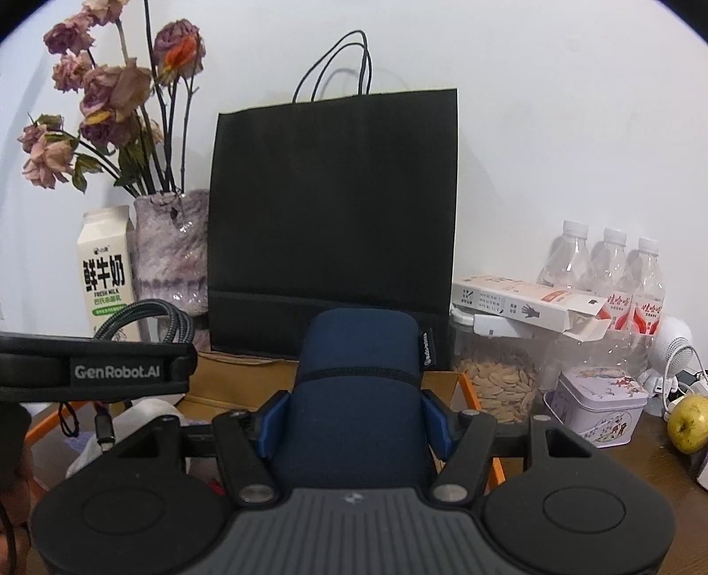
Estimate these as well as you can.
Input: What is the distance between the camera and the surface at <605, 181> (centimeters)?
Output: 30.3 centimeters.
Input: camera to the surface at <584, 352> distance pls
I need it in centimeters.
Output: 32.2 centimeters.
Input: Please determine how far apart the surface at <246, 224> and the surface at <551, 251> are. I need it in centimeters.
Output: 35.4 centimeters.
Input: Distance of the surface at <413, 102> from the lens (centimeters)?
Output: 23.1 centimeters.
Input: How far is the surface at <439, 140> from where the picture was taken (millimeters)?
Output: 234 millimeters.
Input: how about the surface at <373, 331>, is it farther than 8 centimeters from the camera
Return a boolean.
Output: True
